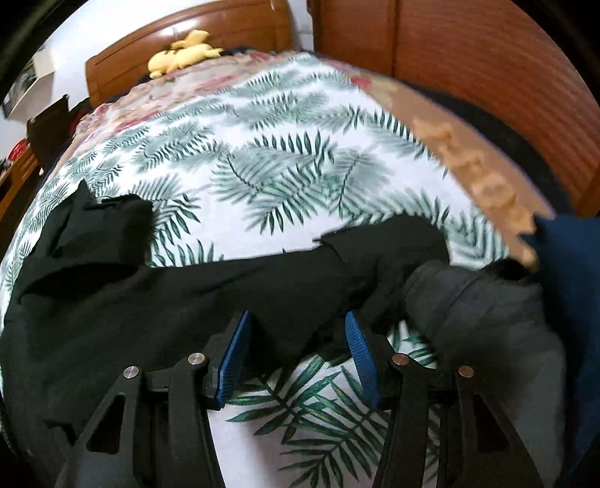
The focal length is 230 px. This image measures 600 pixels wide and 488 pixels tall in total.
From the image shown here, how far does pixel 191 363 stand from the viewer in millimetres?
64

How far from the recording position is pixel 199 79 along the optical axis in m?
0.34

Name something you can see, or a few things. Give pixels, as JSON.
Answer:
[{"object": "bed sheet", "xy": [281, 150]}]

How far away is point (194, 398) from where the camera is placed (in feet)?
0.16

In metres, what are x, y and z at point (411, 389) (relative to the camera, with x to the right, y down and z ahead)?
(0.032, 0.038, 0.053)

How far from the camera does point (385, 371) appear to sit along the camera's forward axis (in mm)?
64

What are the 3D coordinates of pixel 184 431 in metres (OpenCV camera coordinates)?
(-0.028, 0.042, 0.038)

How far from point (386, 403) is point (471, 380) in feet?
0.10

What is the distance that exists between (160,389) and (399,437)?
0.226ft

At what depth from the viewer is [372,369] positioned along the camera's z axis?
0.219 feet

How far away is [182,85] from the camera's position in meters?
0.34

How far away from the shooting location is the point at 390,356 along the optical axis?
2.74 inches

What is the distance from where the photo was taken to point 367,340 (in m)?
0.08
